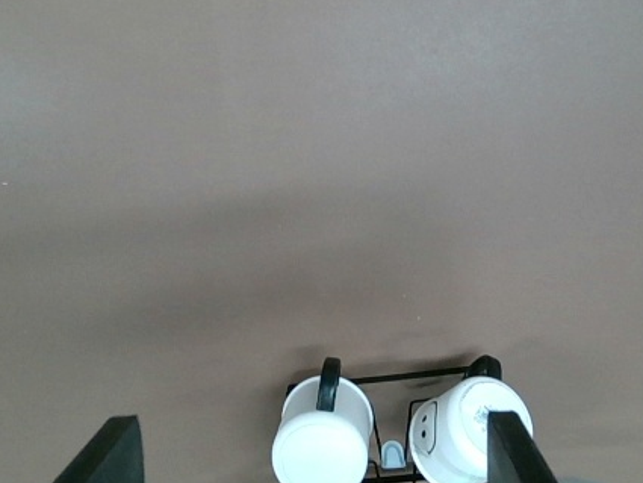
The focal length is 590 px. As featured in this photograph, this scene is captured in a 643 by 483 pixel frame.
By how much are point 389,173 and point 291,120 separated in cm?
11.8

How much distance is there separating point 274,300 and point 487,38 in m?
0.36

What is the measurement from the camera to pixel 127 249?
65.9cm

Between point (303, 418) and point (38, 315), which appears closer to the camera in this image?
point (303, 418)

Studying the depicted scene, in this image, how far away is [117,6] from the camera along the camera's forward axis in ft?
1.98

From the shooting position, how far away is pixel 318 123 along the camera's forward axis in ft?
2.00

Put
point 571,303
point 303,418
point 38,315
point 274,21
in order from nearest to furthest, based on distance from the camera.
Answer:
1. point 303,418
2. point 274,21
3. point 571,303
4. point 38,315

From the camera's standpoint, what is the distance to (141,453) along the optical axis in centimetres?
15.7

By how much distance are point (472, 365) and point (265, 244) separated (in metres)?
0.25

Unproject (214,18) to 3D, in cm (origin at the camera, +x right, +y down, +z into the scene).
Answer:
(-11.0, -22.9, 59.7)

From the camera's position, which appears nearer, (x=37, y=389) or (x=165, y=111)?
(x=165, y=111)

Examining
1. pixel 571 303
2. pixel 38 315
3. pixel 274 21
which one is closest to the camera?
pixel 274 21

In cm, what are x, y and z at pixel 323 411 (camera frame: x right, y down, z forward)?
(0.2, 15.9, 56.1)

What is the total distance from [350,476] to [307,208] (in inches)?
10.57

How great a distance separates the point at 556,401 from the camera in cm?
65.7

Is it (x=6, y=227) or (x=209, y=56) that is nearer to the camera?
(x=209, y=56)

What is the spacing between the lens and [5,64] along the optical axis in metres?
0.62

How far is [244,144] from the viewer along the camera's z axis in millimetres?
623

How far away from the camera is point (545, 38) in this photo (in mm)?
573

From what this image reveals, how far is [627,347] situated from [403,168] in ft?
1.05

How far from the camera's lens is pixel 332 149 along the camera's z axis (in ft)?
2.02

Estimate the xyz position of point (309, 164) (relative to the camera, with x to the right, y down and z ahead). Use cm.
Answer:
(-1.2, -8.2, 62.2)

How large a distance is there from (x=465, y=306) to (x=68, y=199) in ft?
1.48
